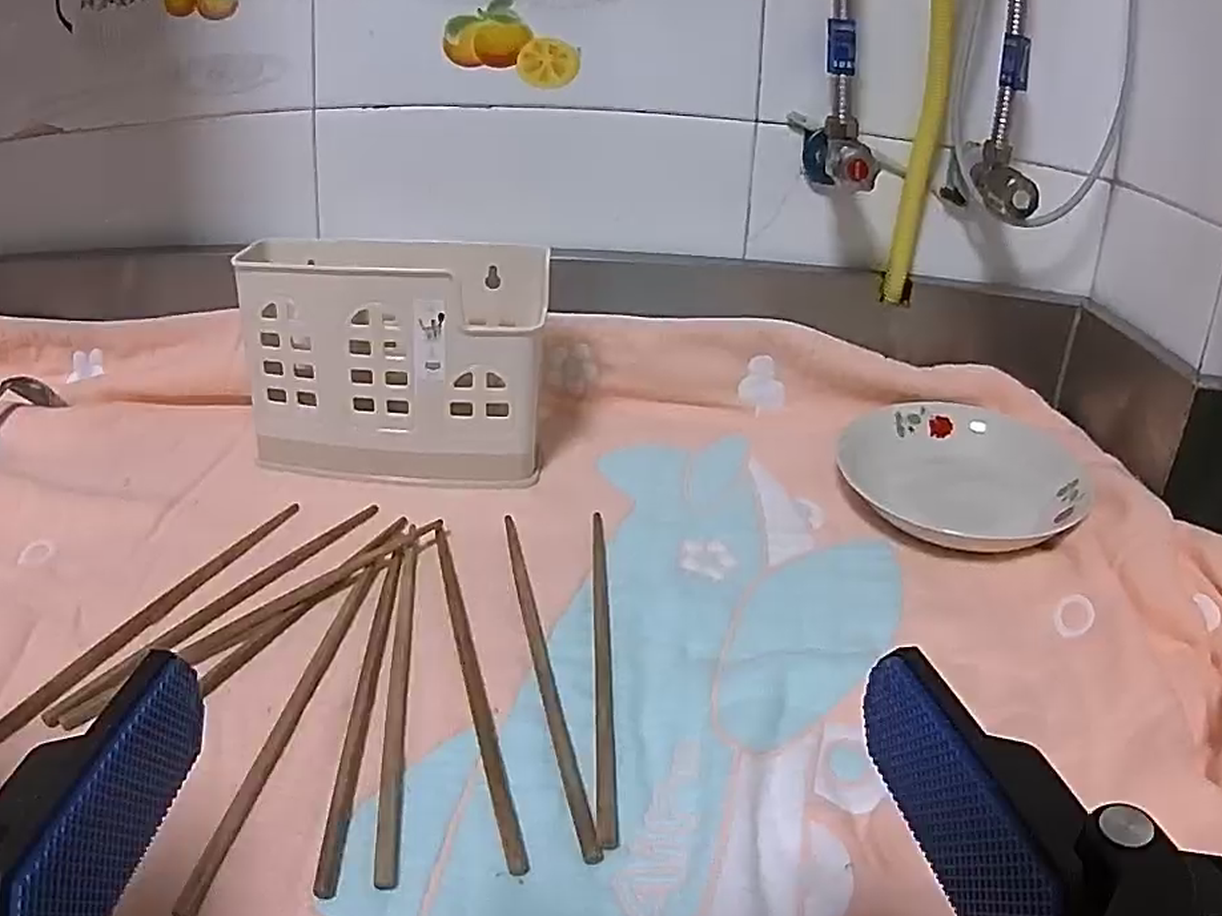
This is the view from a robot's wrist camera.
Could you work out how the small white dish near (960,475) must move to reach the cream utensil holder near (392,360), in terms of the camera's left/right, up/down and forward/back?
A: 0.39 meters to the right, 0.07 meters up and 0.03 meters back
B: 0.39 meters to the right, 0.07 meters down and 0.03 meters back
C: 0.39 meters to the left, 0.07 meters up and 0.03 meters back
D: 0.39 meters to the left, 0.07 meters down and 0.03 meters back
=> C: 0.39 meters to the left, 0.07 meters up and 0.03 meters back
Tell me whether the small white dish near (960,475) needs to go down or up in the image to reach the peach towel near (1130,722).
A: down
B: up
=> A: down
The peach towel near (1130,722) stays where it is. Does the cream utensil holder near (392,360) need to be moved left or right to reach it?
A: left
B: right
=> B: right
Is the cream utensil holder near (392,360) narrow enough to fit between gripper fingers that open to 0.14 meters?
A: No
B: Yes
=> A: No
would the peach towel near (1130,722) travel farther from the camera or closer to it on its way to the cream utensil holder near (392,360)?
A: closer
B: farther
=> B: farther
